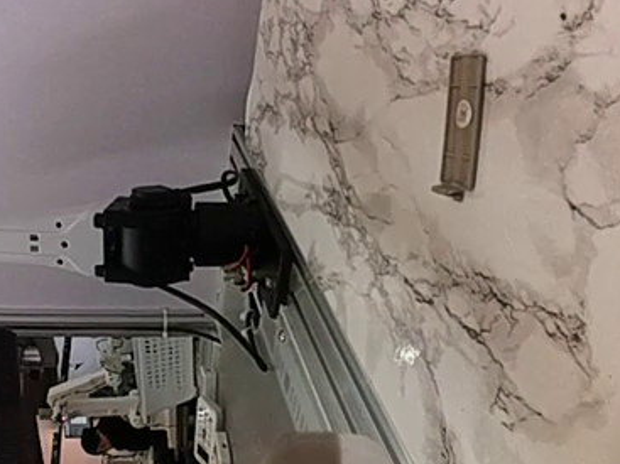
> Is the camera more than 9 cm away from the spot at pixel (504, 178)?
yep
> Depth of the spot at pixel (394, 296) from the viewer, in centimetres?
around 29.4 cm
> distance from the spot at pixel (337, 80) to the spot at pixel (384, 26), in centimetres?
around 7.6 cm
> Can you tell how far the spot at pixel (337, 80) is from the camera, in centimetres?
around 37.6 cm
